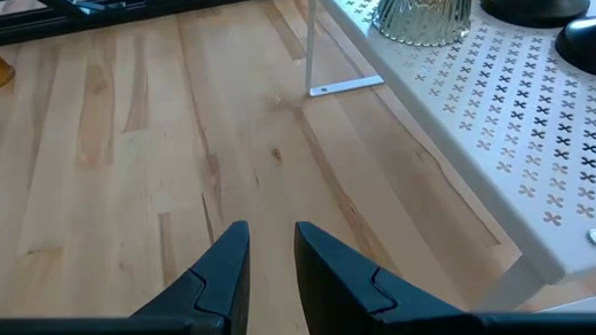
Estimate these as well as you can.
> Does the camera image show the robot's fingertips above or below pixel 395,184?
below
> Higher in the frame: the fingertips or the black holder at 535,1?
the black holder at 535,1
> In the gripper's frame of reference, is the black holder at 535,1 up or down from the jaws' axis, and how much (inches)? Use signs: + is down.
-3.2
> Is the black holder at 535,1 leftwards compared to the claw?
no
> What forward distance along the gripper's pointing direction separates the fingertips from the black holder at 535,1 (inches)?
7.8
